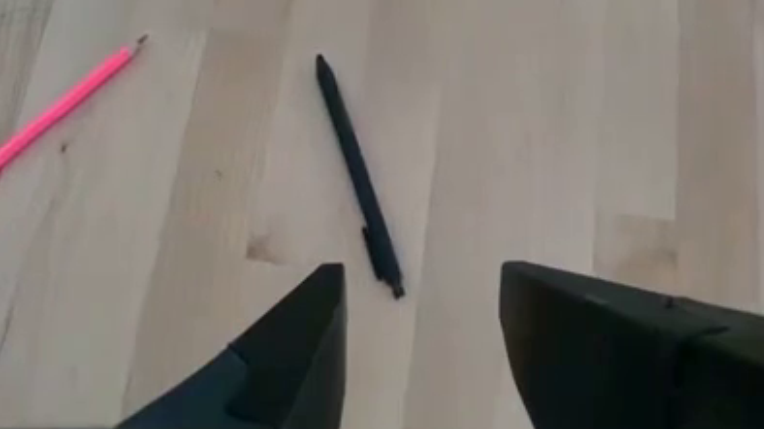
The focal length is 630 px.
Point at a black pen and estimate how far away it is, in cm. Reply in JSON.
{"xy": [382, 261], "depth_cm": 33.8}
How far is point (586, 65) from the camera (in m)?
0.379
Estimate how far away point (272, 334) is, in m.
0.075
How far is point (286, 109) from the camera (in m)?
0.362
